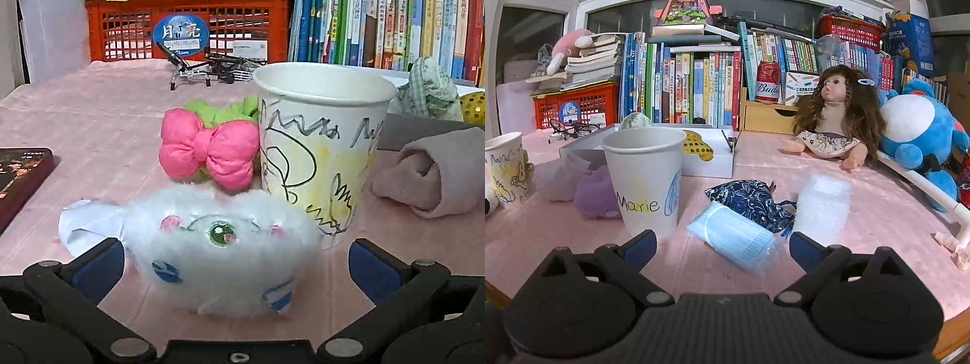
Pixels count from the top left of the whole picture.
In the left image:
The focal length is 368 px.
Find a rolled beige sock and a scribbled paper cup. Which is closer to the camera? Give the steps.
Rolled beige sock: pixel (437, 170), depth ≈ 19.4 cm
Scribbled paper cup: pixel (320, 143), depth ≈ 16.4 cm
Depths: 16.4 < 19.4
Closer to the camera: scribbled paper cup
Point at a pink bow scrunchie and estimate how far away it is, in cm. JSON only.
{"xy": [210, 150], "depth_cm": 21.5}
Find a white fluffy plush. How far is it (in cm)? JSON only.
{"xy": [222, 248], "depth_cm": 14.3}
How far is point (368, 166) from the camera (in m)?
0.18
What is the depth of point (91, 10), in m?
0.62
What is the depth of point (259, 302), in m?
0.14
